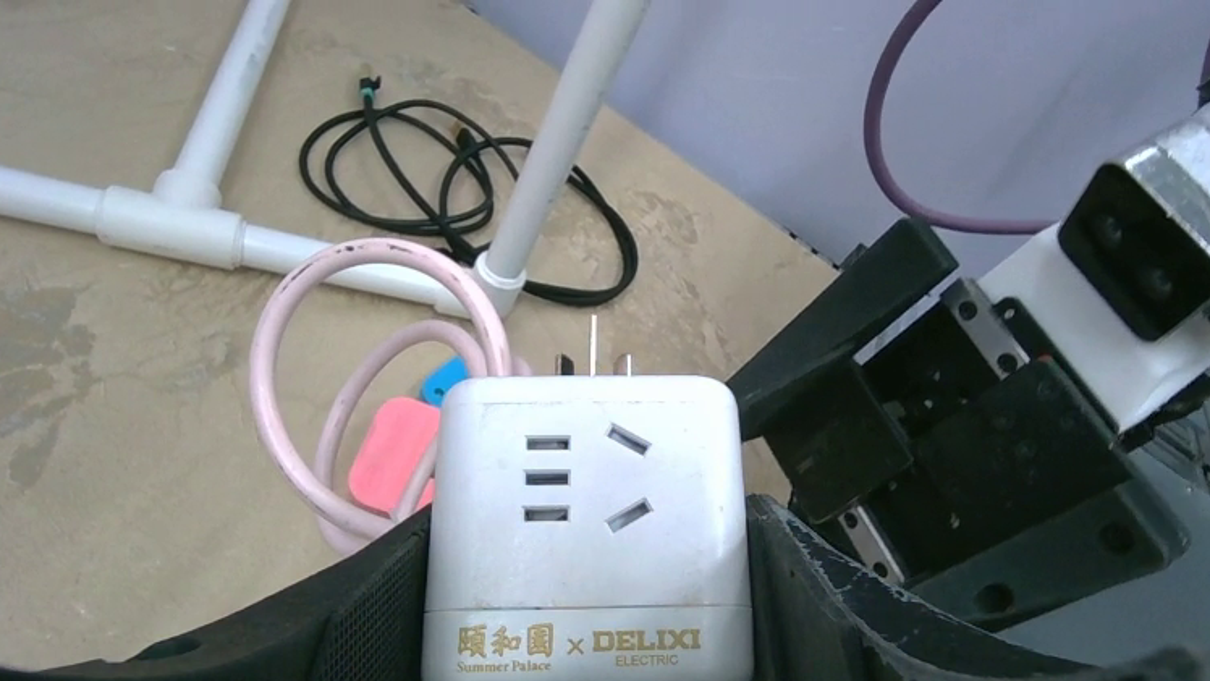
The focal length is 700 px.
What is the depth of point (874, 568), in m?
0.236
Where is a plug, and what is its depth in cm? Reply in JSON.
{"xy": [588, 618], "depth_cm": 11.2}
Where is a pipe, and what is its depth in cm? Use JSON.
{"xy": [583, 101], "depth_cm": 35.1}
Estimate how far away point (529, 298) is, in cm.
51.7
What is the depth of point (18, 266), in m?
0.365
